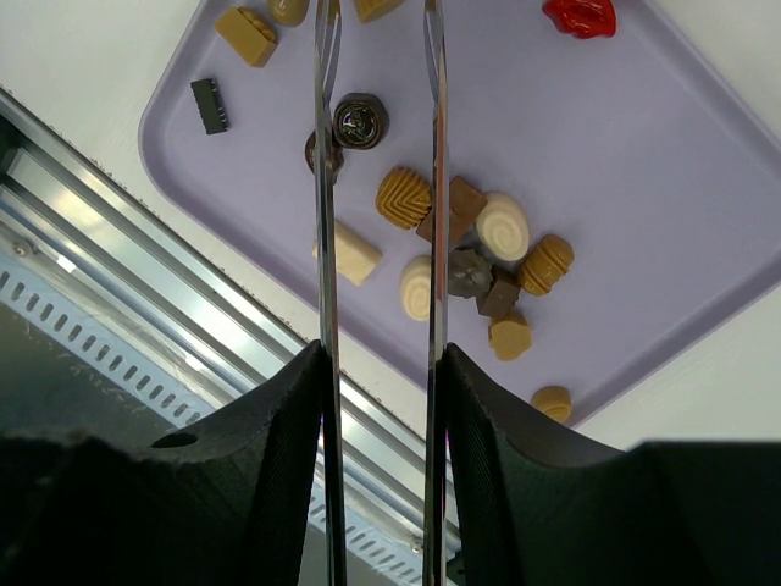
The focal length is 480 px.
> which way must the tan chocolate at (552, 259) travel sideways to end up centred in the photo?
Left
> relative to the tan chocolate at (552, 259), is the lilac tray at (627, 151) down or up in the photo
Up
> Is the tan chocolate at (552, 259) narrow enough for the fingers, given they open to 0.05 metres? Return a boolean.
True
> In which direction, left or right, would the lilac tray at (627, 151) need to slide to be horizontally centred in this wrist-camera image?
Left
